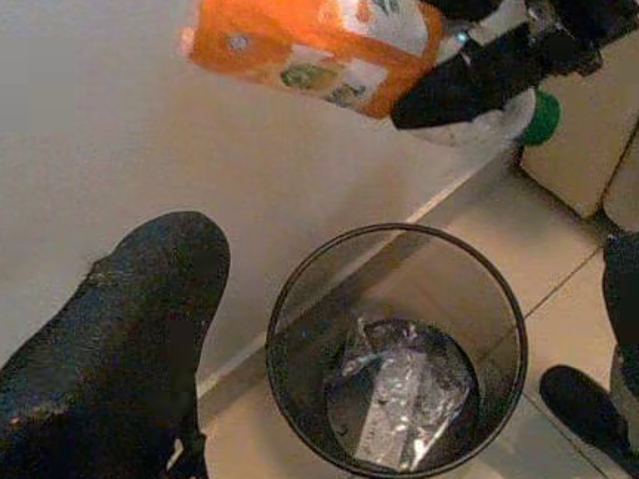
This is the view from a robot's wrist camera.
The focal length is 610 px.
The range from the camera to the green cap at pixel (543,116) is 0.272 meters.
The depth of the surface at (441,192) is 0.876 meters.
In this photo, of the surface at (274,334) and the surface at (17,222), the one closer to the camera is the surface at (17,222).
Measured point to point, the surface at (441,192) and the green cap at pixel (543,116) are 0.609 meters apart.
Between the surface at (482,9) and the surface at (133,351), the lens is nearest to the surface at (133,351).
